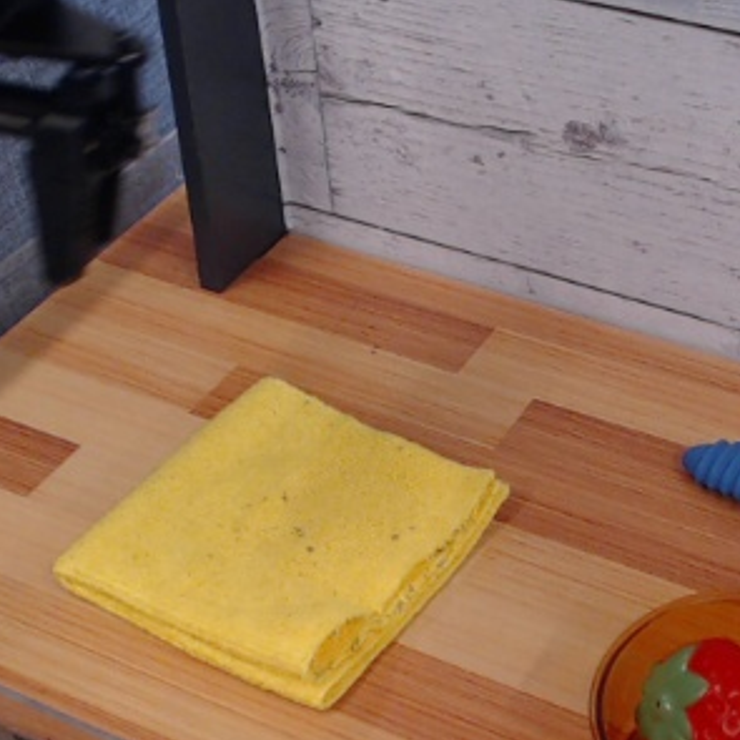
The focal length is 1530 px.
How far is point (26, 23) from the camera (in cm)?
37.5
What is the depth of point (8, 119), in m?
0.385
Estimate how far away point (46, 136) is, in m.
0.375
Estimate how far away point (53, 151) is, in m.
0.378
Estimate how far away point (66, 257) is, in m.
0.401
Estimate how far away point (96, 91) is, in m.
0.377
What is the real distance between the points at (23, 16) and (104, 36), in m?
0.022
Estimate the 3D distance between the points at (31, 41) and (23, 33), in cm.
0.4
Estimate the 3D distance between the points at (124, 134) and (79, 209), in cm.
2.3
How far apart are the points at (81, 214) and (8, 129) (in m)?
0.028
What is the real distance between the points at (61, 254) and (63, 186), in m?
0.022
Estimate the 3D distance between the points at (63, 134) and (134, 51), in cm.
2.7
